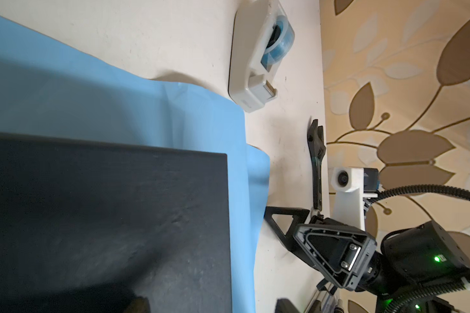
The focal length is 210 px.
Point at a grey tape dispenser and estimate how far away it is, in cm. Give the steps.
Location: (259, 57)
Endpoints: (231, 51), (283, 57)
Apparent size = √((283 − 231)² + (57 − 51)²) = 52 px
Physical size ≈ 6.4 cm
Distance from the camera = focal length × physical size / apparent size = 210 × 6.4 / 52 = 25.8 cm
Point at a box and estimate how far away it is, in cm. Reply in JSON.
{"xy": [72, 230], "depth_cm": 7.7}
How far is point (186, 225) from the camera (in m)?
0.116
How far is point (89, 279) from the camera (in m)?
0.081
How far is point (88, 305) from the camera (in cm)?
8.1
